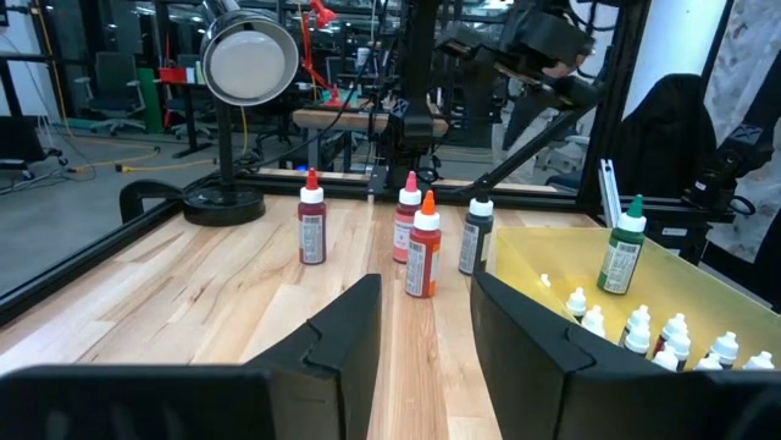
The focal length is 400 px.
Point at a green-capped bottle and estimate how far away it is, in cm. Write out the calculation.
Pixel: (625, 249)
Edges: (611, 292), (639, 194)
Size in pixels = sqrt((639 - 611)^2 + (292 - 194)^2) = 102 px
Physical size ≈ 12.1 cm
Distance = focal length * physical size / size in pixels = 400 * 12.1 / 102 = 47.5 cm
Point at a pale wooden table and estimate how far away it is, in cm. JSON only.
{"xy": [183, 304], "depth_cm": 40.6}
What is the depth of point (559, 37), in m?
0.373
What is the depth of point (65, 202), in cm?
261.7
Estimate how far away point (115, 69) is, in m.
3.586
